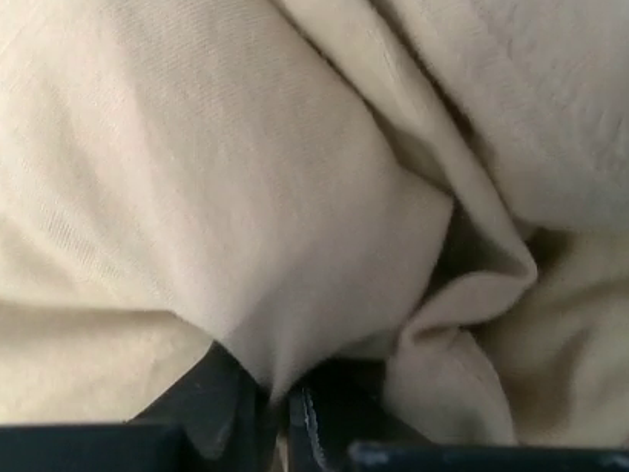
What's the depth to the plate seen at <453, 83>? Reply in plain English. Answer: I can't see the plate here.
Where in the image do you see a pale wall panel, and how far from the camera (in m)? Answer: I can't answer that: there isn't a pale wall panel in the photo.
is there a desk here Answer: No.
